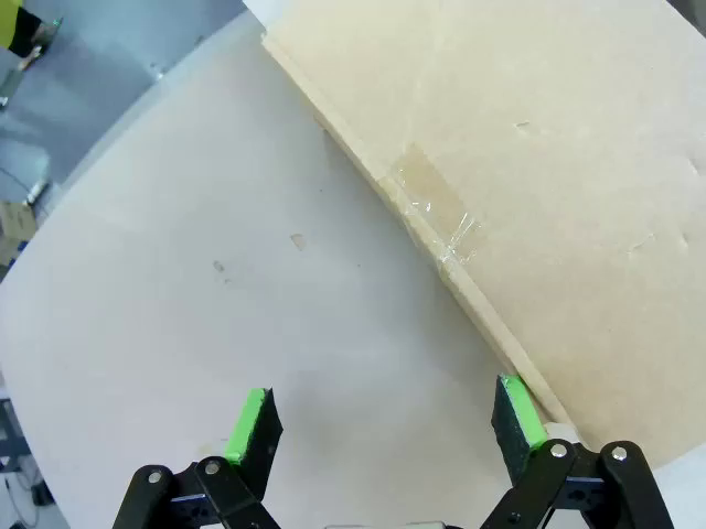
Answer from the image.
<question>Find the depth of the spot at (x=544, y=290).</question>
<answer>12.2cm</answer>
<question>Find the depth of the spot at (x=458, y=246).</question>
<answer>13.4cm</answer>
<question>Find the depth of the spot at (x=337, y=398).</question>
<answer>24.0cm</answer>
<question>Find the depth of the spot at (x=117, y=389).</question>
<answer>27.2cm</answer>
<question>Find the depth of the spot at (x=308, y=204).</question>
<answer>26.0cm</answer>
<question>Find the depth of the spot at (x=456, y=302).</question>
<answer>23.5cm</answer>
